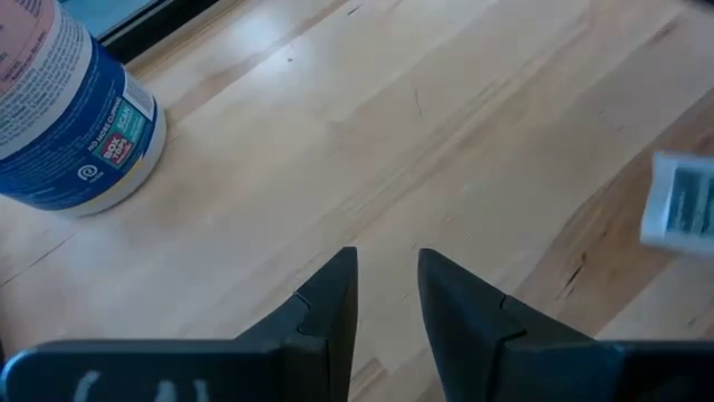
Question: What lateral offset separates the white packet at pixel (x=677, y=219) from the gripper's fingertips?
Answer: right by 0.142m

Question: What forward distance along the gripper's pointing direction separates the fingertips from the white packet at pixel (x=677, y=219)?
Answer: 0.063m

